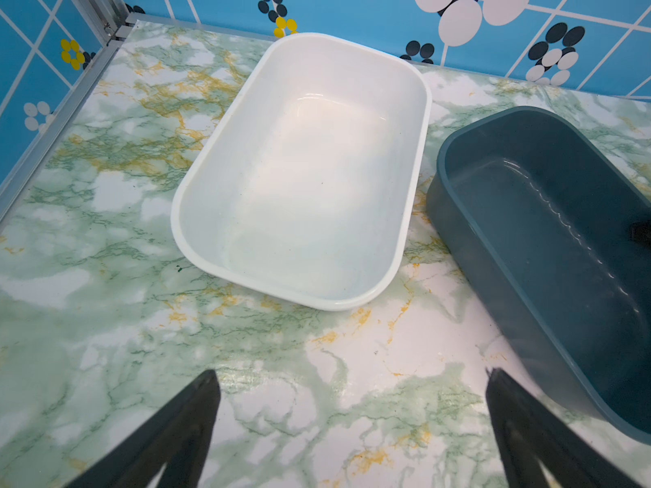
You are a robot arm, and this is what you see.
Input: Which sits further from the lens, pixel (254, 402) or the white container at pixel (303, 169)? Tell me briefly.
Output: The farther one is the white container at pixel (303, 169).
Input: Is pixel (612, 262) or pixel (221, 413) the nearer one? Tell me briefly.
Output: It looks like pixel (221, 413) is nearer.
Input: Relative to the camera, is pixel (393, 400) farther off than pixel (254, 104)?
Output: no
